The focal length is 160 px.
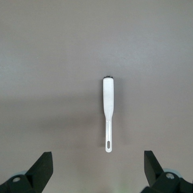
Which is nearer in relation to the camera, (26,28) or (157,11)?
(157,11)

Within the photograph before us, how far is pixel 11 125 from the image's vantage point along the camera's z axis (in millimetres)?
671

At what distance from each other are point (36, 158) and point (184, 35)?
0.782 meters

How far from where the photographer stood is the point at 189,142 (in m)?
0.623

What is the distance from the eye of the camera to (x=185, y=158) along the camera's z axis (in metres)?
0.636

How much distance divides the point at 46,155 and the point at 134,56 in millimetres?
525

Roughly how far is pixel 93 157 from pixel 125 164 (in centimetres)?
14.0

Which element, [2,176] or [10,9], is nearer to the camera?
[10,9]

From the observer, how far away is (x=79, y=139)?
0.658 meters

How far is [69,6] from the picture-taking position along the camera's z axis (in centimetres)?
57.4

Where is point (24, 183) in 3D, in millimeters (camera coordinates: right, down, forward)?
(-46, 56, 103)

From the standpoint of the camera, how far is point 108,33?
1.900ft

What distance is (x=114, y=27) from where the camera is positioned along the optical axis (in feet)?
1.883

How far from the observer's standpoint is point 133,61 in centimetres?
58.9

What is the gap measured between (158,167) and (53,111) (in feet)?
1.901

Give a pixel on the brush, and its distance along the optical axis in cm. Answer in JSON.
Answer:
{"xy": [108, 114], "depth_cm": 58.3}

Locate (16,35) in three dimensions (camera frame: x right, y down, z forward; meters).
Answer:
(-0.299, -0.231, 0.608)

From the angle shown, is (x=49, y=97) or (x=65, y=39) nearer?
(x=65, y=39)
